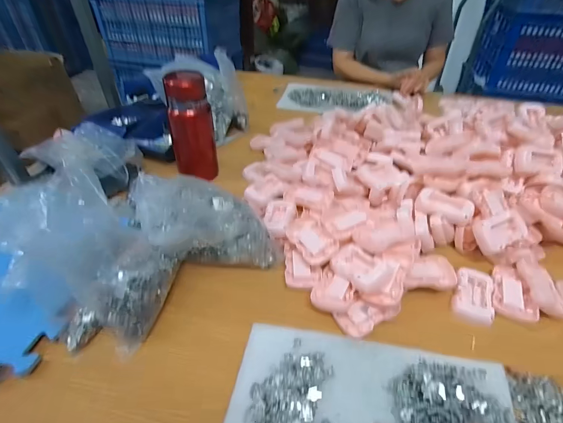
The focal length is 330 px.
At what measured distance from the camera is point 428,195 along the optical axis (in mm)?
574

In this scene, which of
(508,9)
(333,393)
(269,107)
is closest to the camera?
(333,393)

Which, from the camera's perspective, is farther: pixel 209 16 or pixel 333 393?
pixel 209 16

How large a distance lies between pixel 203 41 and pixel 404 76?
1.810 metres

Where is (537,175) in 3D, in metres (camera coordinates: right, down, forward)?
(0.470, -0.066, 0.606)

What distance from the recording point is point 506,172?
59.6 centimetres

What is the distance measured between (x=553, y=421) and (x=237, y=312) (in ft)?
1.313

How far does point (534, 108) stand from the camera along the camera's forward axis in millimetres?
724

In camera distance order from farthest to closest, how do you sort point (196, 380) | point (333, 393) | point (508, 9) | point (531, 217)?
point (508, 9)
point (531, 217)
point (196, 380)
point (333, 393)

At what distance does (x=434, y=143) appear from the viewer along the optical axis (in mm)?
693

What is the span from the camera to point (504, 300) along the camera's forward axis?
0.474 m

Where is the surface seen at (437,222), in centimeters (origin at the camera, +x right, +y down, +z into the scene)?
(25.6, 1.9, 54.2)

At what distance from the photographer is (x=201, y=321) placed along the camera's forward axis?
0.483m

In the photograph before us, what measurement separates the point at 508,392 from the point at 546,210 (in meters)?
0.332

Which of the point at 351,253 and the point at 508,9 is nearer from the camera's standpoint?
the point at 351,253

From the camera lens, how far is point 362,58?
1260 millimetres

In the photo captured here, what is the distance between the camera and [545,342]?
444 mm

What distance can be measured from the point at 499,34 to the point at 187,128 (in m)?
2.411

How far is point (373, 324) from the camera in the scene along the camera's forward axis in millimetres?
435

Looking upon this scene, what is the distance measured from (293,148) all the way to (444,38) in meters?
0.897

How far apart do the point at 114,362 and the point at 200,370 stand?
11.6 cm

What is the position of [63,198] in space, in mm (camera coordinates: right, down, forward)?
(-249, -14, 377)

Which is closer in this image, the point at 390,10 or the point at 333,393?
the point at 333,393
